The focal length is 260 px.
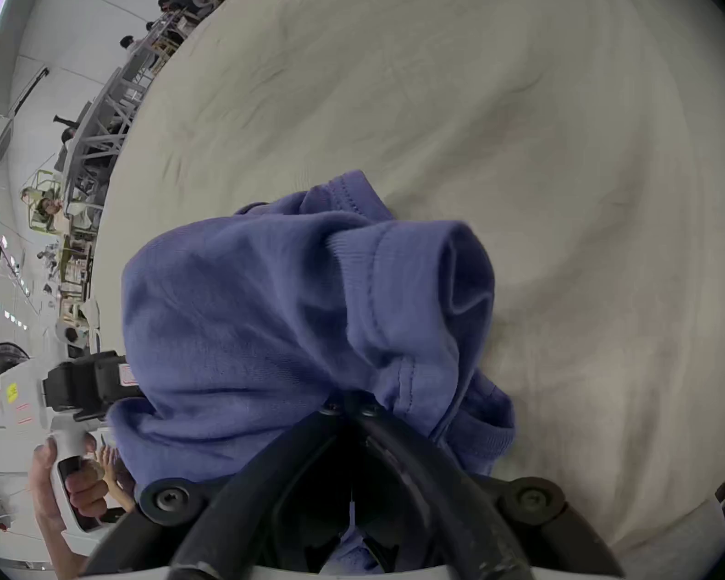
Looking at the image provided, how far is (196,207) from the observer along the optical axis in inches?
7.52

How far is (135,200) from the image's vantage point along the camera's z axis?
1.057 ft

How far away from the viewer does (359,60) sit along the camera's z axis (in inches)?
4.89

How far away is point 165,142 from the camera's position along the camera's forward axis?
11.00 inches

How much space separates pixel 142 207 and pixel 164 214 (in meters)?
0.125

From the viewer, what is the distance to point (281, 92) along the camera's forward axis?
155mm

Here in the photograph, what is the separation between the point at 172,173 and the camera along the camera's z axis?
23.8 cm

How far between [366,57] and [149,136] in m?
0.545

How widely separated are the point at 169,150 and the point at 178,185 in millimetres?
111

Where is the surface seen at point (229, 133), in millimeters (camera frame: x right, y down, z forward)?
(-117, -137, 182)

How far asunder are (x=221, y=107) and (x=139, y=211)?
233 mm

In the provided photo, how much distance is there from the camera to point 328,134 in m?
0.130

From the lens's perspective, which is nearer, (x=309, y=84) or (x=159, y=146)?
(x=309, y=84)

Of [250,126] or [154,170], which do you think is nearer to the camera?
[250,126]

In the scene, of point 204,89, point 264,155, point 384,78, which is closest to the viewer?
point 384,78

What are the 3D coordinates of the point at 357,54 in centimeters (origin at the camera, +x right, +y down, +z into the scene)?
(-0.1, -15.5, 12.5)

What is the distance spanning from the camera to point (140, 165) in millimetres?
347

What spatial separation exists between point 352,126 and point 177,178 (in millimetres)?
230

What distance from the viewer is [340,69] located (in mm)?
131

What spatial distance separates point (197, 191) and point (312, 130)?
134mm

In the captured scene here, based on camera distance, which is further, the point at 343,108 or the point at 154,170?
the point at 154,170

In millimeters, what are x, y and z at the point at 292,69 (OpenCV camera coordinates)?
(-54, -177, 154)

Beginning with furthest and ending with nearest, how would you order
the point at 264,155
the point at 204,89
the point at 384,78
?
the point at 204,89, the point at 264,155, the point at 384,78
